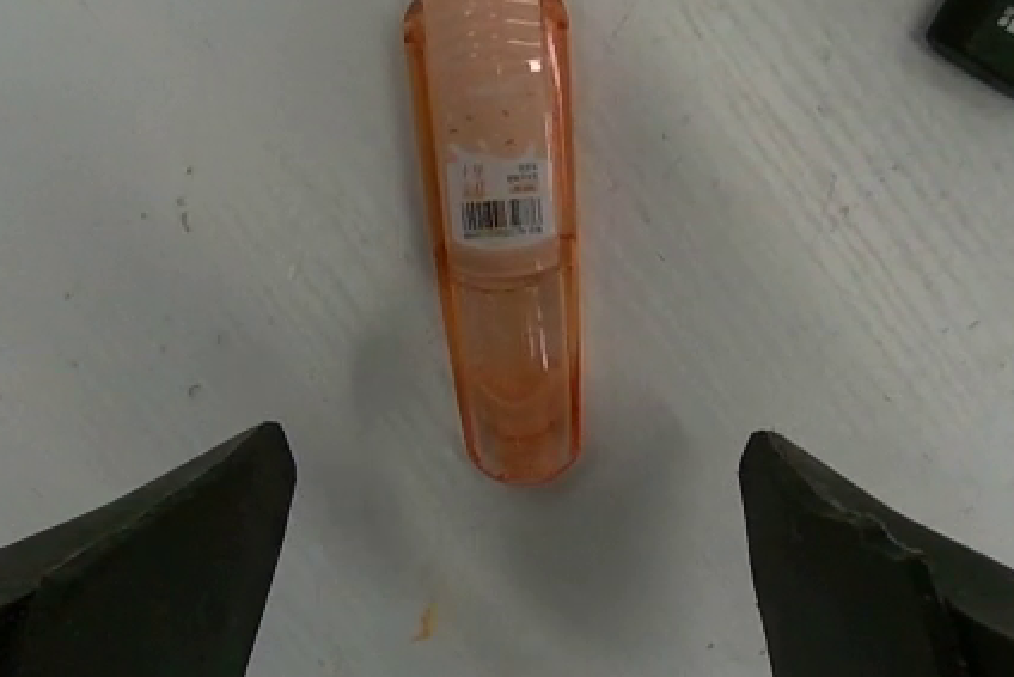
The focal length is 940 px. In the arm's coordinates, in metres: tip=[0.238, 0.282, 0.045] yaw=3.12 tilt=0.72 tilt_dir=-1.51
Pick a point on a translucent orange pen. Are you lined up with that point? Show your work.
Translucent orange pen: pixel (498, 240)
Where the gripper would land, going straight down: (523, 430)
Error right in the picture ≈ -0.004 m
Error up in the picture ≈ 0.033 m
Picture right, in the arm's axes = (cos(yaw), sin(yaw)) = (cos(3.12), sin(3.12)) = (-1.000, 0.022)
Picture up, in the arm's axes = (-sin(yaw), cos(yaw)) = (-0.022, -1.000)
Move = error right × picture right + error up × picture up = -0.004 × (-1.000, 0.022) + 0.033 × (-0.022, -1.000) = (0.003, -0.033) m
New position = tip + move = (0.238, 0.282) + (0.003, -0.033) = (0.241, 0.249) m
Distance to move = √(0.003² + (-0.033)²) = 0.033 m
Lined up (within 0.02 m)? 0.033 ≥ 0.02, so no
